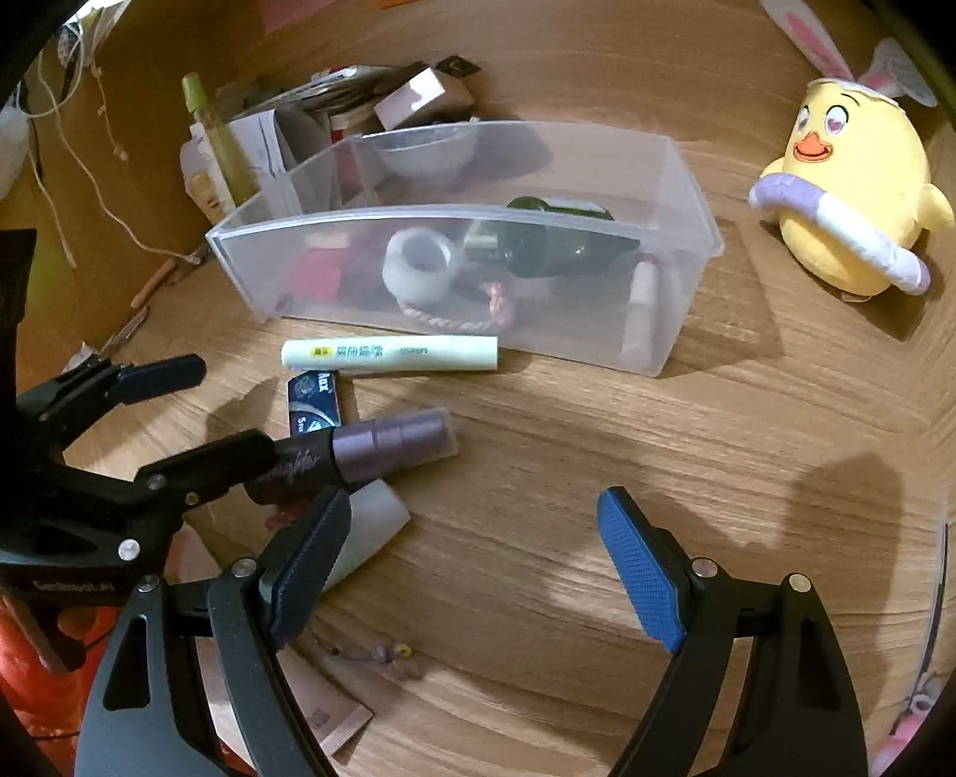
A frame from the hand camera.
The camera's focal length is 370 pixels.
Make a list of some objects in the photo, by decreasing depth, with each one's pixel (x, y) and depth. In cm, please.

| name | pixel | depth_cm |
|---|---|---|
| small white box | [431, 92] | 24.1 |
| dark blue small box | [313, 405] | 16.3 |
| pale green tube | [382, 354] | 16.3 |
| white tape roll | [420, 266] | 14.7 |
| purple black tube | [359, 453] | 12.8 |
| green glass bottle | [528, 250] | 12.3 |
| clear plastic bin | [592, 244] | 11.1 |

